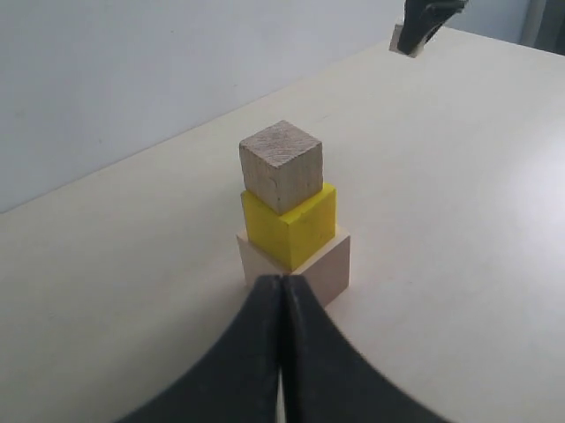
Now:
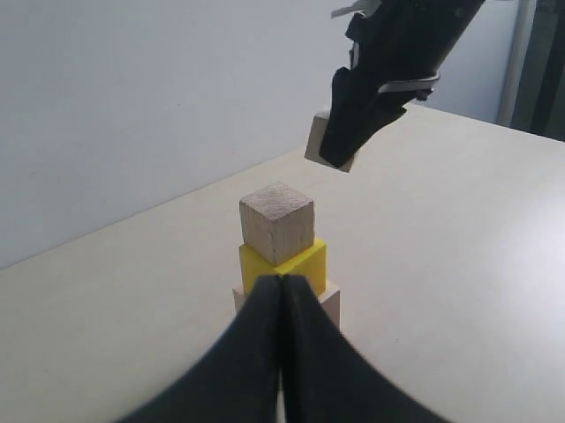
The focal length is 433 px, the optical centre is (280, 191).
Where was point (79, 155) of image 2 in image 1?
[67, 92]
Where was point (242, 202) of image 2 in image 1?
[242, 145]
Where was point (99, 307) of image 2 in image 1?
[100, 252]
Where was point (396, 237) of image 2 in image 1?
[410, 174]
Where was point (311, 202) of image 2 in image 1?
[318, 144]
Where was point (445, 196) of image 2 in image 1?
[463, 129]
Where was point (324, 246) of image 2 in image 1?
[333, 191]
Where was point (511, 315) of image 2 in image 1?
[531, 256]
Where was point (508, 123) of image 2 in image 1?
[532, 44]
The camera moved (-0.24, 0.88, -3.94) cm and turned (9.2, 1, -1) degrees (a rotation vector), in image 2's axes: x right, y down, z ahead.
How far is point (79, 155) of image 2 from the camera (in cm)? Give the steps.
In image 1: (67, 92)
Lens distortion: small
Without the rotation = (67, 92) rotated by (-9.2, -1, 1) degrees = (64, 159)
Parallax in x = 64 - 79 = -15 px
Pixels from centre = 64 - 280 = -216 px
Depth = (focal length · move right - pixels from centre · move ahead) / parallax = (433 · (-0.24) - (-216) · (-3.94)) / (-15) = (-103.92 - 851.04) / (-15) = -954.96 / (-15) = 63.7 cm
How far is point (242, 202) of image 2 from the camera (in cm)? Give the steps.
In image 1: (242, 145)
Lens distortion: small
Without the rotation = (242, 145) rotated by (-9.2, -1, 1) degrees = (235, 214)
Parallax in y = 214 - 202 = 12 px
Pixels from centre = 214 - 191 = 23 px
Depth = (focal length · move down - pixels from centre · move ahead) / parallax = (433 · 0.88 - 23 · (-3.94)) / 12 = (381.04 - (-90.62)) / 12 = 471.66 / 12 = 39.3 cm
